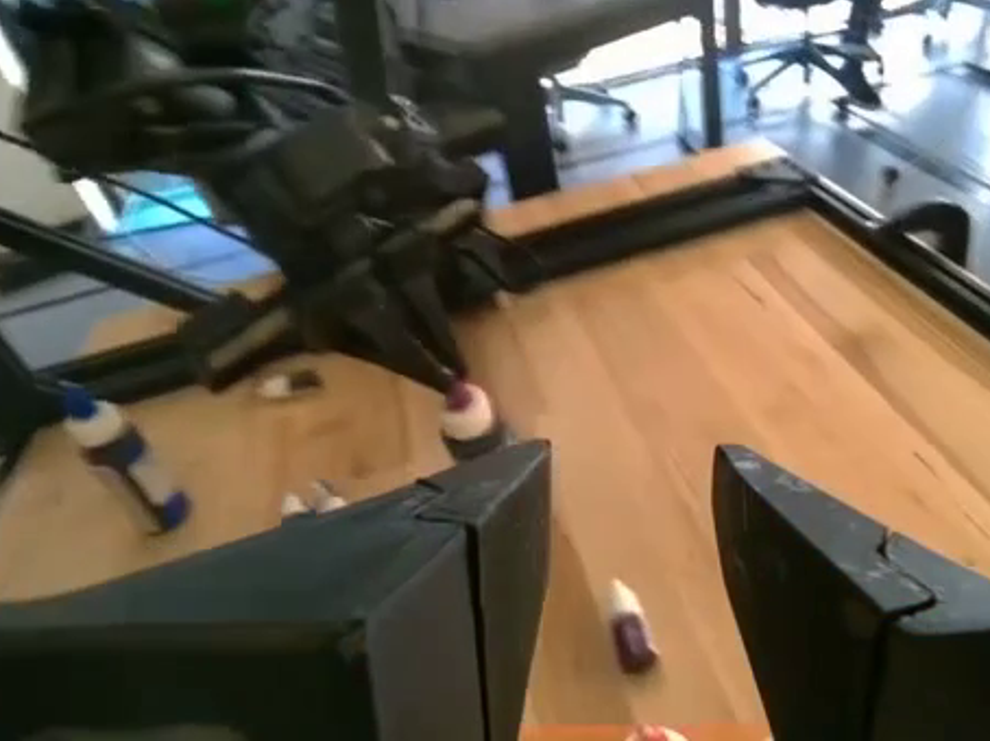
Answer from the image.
What lateral offset do the fingertips have to make up to be aligned with the bottle located at x=112, y=443?
[A] left: 0.299 meters [B] right: 0.299 meters
Answer: A
Forward distance along the approach axis, fingertips to the bottle located at x=112, y=443?
[A] 0.291 meters [B] 0.054 meters [C] 0.166 meters [D] 0.095 meters
Answer: A
